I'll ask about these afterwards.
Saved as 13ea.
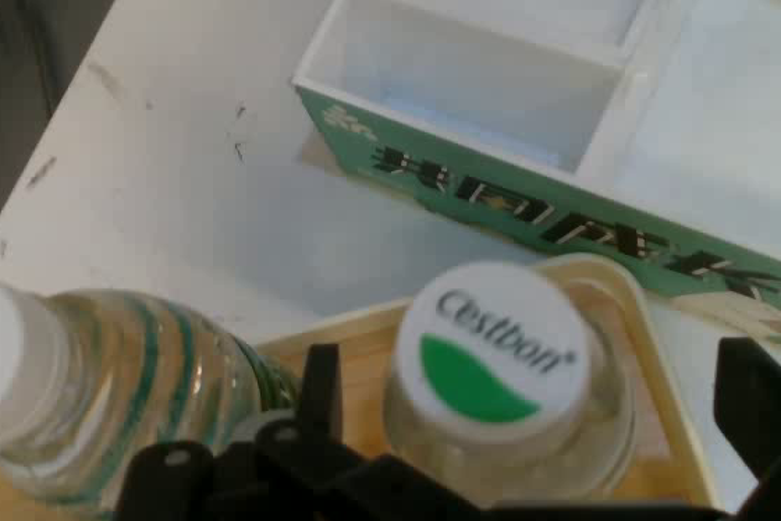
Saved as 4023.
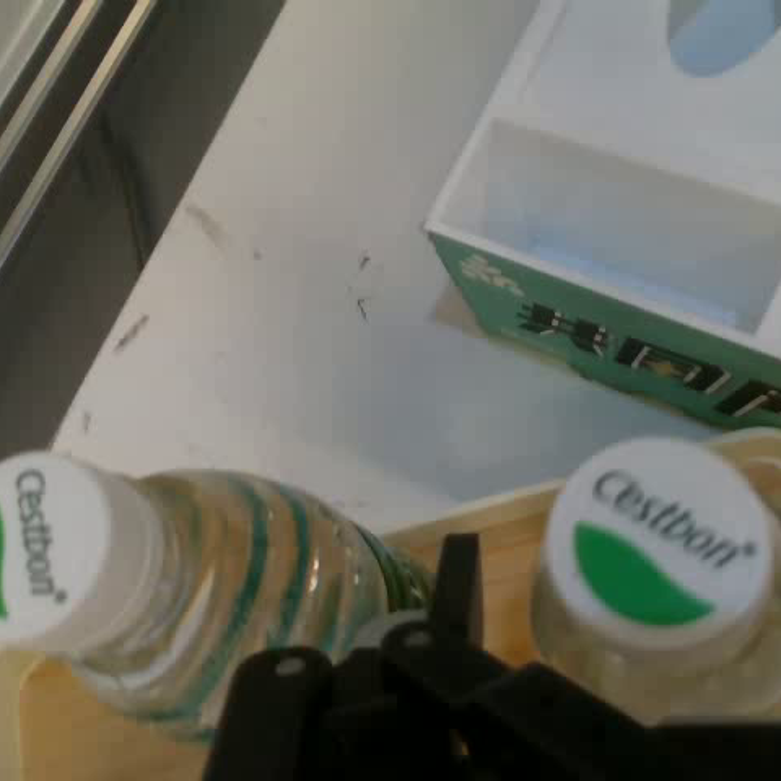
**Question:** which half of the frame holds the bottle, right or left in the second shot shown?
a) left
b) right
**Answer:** a)

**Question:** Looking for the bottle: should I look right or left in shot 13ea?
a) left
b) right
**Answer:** a)

